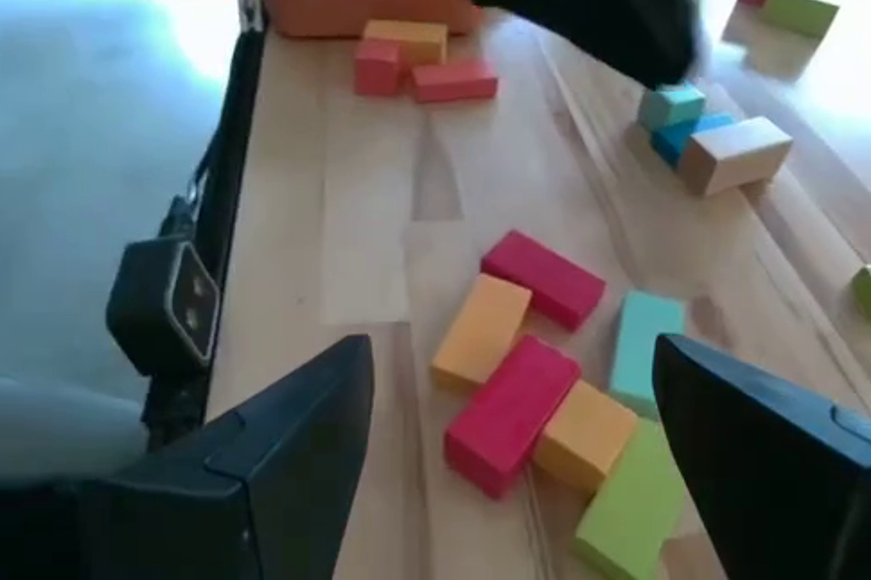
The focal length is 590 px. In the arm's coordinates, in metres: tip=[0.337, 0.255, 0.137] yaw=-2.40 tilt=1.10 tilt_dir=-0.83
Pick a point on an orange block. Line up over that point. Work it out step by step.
Orange block: at (480, 336)
Spot straight below the gripper: (496, 575)
Offset right in the image ≈ -0.005 m
Offset up in the image ≈ 0.098 m
Image right, in the arm's axes = (cos(yaw), sin(yaw)) = (cos(-2.40), sin(-2.40)) = (-0.737, -0.675)
Image up, in the arm's axes = (-sin(yaw), cos(yaw)) = (0.675, -0.737)
Move = offset right × image right + offset up × image up = -0.005 × (-0.737, -0.675) + 0.098 × (0.675, -0.737) = (0.070, -0.069) m
Goal = tip + move = (0.337, 0.255) + (0.070, -0.069) = (0.407, 0.186) m
Length of the move = √(0.070² + (-0.069)²) = 0.098 m
Lined up before moving (within 0.02 m)? 0.098 ≥ 0.02, so no
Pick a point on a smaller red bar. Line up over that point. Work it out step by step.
Smaller red bar: at (496, 428)
Spot straight below the gripper: (496, 575)
Offset right in the image ≈ 0.000 m
Offset up in the image ≈ 0.046 m
Image right, in the arm's axes = (cos(yaw), sin(yaw)) = (cos(-2.40), sin(-2.40)) = (-0.737, -0.675)
Image up, in the arm's axes = (-sin(yaw), cos(yaw)) = (0.675, -0.737)
Move = offset right × image right + offset up × image up = 0.000 × (-0.737, -0.675) + 0.046 × (0.675, -0.737) = (0.031, -0.034) m
Goal = tip + move = (0.337, 0.255) + (0.031, -0.034) = (0.368, 0.221) m
Length of the move = √(0.031² + (-0.034)²) = 0.046 m
Lined up before moving (within 0.02 m)? 0.046 ≥ 0.02, so no
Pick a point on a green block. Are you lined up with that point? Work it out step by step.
Green block: at (631, 516)
Spot straight below the gripper: (496, 575)
Offset right in the image ≈ 0.052 m
Offset up in the image ≈ 0.018 m
Image right, in the arm's axes = (cos(yaw), sin(yaw)) = (cos(-2.40), sin(-2.40)) = (-0.737, -0.675)
Image up, in the arm's axes = (-sin(yaw), cos(yaw)) = (0.675, -0.737)
Move = offset right × image right + offset up × image up = 0.052 × (-0.737, -0.675) + 0.018 × (0.675, -0.737) = (-0.026, -0.048) m
Goal = tip + move = (0.337, 0.255) + (-0.026, -0.048) = (0.311, 0.207) m
Length of the move = √((-0.026)² + (-0.048)²) = 0.055 m
Lined up (within 0.02 m)? 0.055 ≥ 0.02, so no
